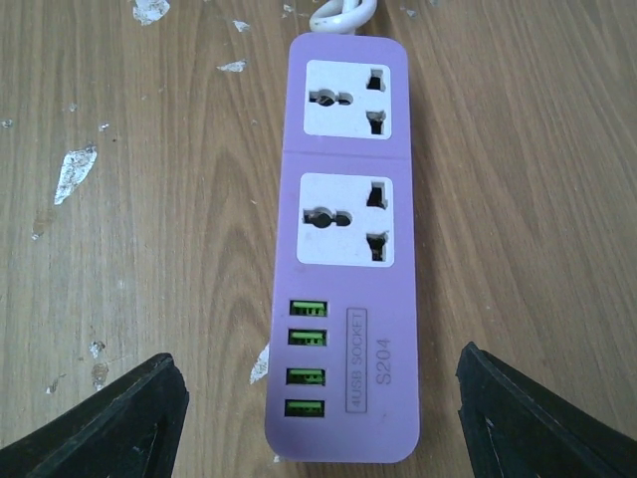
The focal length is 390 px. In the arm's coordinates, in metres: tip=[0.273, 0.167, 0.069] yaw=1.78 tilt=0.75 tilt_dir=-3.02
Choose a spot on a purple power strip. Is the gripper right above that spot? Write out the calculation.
Purple power strip: at (359, 417)
Going straight down, the gripper lands at: (315, 370)
Error right in the picture ≈ 0.013 m
Error up in the picture ≈ -0.014 m
Picture right, in the arm's axes = (cos(yaw), sin(yaw)) = (cos(1.78), sin(1.78)) = (-0.208, 0.978)
Picture up, in the arm's axes = (-sin(yaw), cos(yaw)) = (-0.978, -0.208)
Move = error right × picture right + error up × picture up = 0.013 × (-0.208, 0.978) + (-0.014) × (-0.978, -0.208) = (0.011, 0.016) m
Target = tip + move = (0.273, 0.167) + (0.011, 0.016) = (0.284, 0.183) m
Length of the move = √(0.011² + 0.016²) = 0.019 m
Lined up (within 0.02 m)? 0.019 < 0.02, so yes
